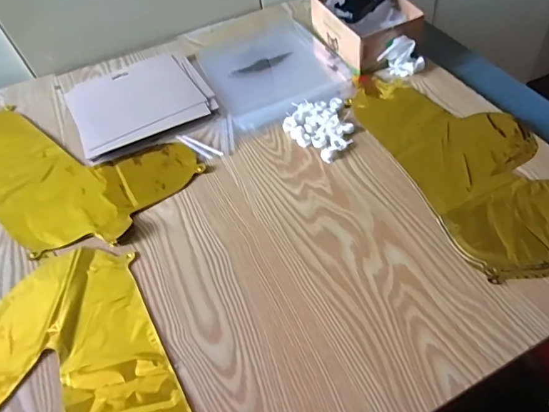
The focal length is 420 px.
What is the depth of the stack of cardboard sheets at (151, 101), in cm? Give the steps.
Edges: (76, 128), (203, 78)
True size ~ 22.0 cm
Apparent size = sqrt((203 - 76)**2 + (128 - 78)**2) = 136 px
Depth = focal length * true size / apparent size = 420 * 22.0 / 136 = 67.9 cm
